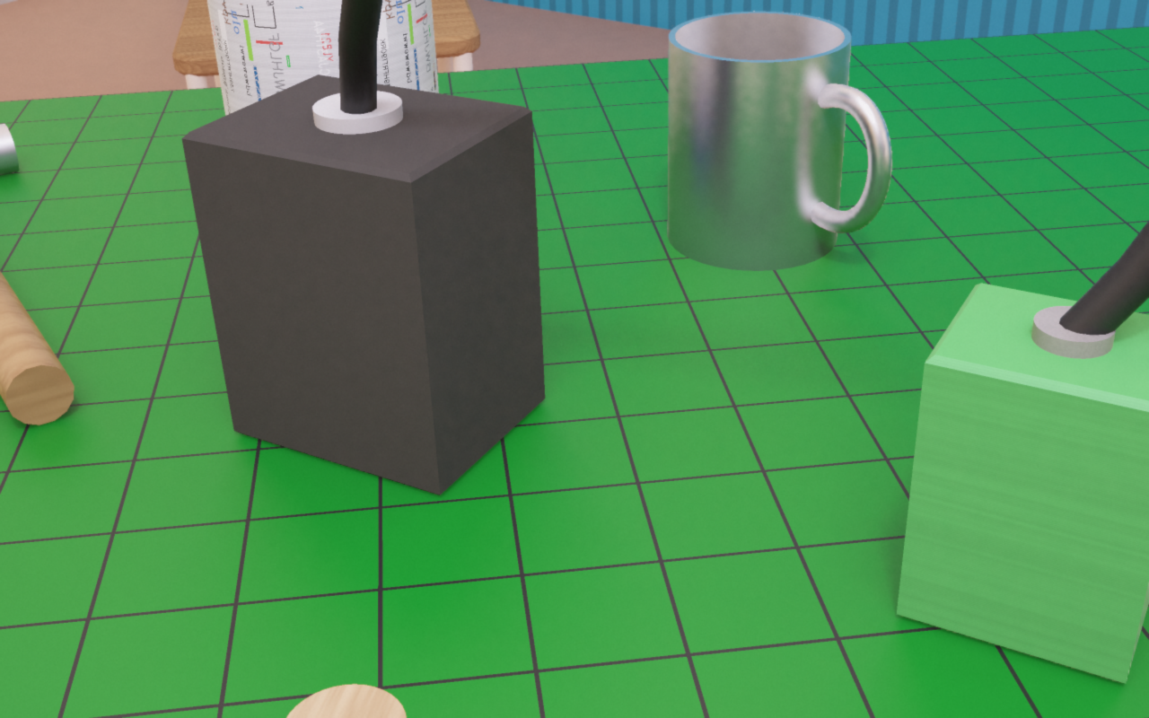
The scene depth at the spot at pixel 308,65 is 0.513 metres.
The depth of the spot at pixel 488,332 is 0.471 metres.
Weighing the mug at 765,140 against the spot at pixel 225,310 for camera distance, the nearer is the spot at pixel 225,310.
